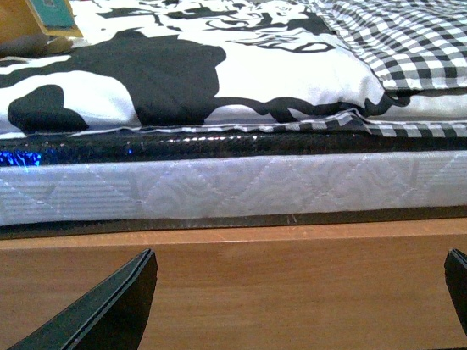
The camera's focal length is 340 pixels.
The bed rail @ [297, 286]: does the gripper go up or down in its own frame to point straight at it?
down
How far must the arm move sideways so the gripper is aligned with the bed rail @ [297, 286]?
right by 0.017 m
